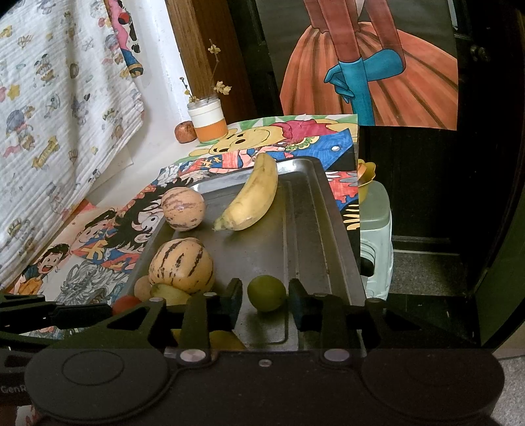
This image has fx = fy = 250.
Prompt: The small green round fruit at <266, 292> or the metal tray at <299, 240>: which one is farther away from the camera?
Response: the metal tray

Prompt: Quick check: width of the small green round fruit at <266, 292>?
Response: 2.5 centimetres

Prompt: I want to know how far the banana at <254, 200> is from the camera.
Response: 24.5 centimetres

